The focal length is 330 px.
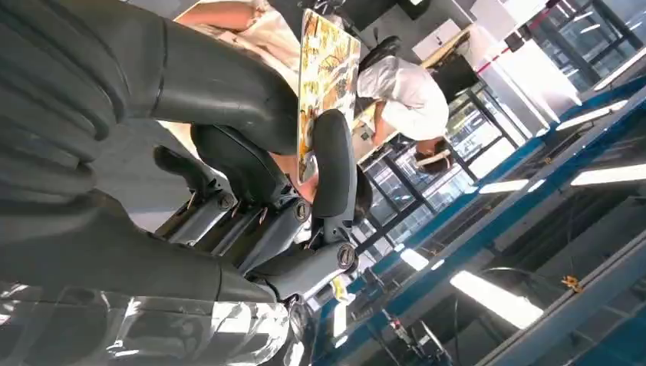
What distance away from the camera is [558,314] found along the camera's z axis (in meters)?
2.016

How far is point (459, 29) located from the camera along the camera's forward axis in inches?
99.55

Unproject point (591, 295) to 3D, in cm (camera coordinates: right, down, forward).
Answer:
(164.9, 69.2, 200.5)

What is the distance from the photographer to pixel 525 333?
2054 millimetres

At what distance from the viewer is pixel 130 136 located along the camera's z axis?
216.2 centimetres

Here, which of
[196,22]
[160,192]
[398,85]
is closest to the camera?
[196,22]

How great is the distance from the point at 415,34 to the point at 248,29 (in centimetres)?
231.7

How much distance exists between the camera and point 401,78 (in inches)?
77.22

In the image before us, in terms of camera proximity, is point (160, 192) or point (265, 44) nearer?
point (265, 44)

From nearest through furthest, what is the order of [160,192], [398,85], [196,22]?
[196,22] → [398,85] → [160,192]

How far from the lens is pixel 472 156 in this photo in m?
5.115

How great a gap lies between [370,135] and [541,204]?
2555 millimetres

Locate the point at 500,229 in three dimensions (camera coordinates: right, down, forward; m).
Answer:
(2.124, 0.551, 3.940)

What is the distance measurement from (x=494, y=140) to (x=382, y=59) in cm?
373.3

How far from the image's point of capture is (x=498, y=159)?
5073mm

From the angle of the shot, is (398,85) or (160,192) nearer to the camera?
(398,85)

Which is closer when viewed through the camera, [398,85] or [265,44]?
[265,44]

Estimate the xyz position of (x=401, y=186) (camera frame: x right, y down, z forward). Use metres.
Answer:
(1.202, 0.059, 5.075)

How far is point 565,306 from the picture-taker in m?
2.023

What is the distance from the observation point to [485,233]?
3927mm

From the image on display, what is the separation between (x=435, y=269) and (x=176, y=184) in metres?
3.018

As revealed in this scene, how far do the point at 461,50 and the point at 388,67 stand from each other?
1244 millimetres

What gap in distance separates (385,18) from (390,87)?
4.137 feet
